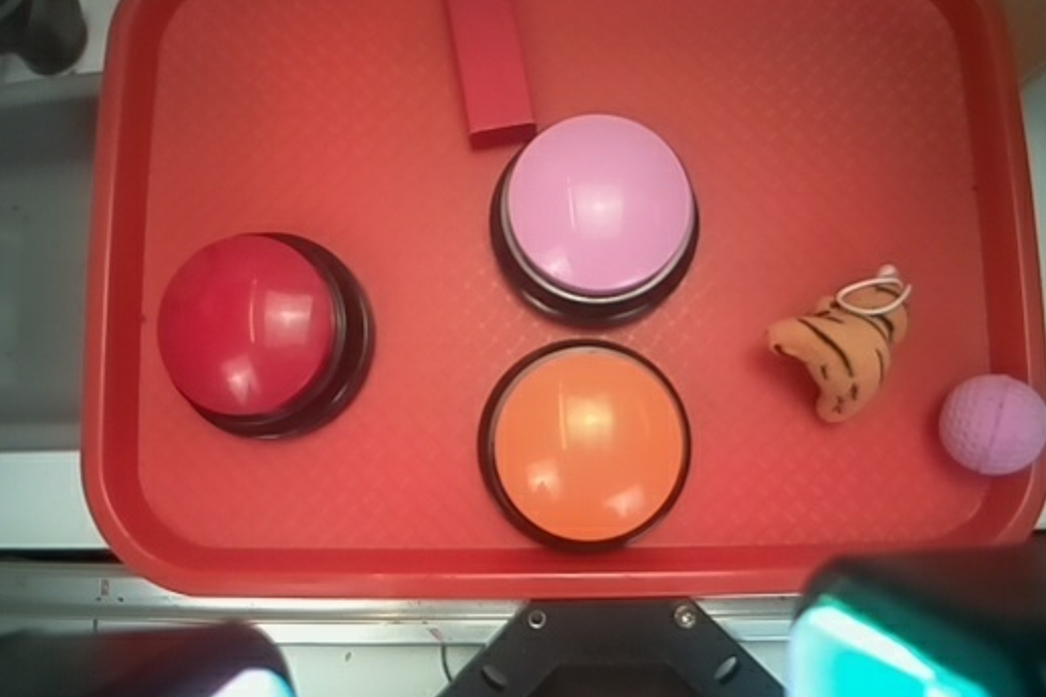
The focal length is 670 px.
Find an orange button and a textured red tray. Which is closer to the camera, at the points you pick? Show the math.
Orange button: at (584, 443), depth: about 24.9 cm
Textured red tray: at (305, 518), depth: about 28.0 cm
Compare the depths: 24.9 < 28.0
Closer to the camera: orange button
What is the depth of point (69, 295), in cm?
28.2
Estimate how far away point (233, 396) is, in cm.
24.7
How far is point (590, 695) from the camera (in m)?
0.233
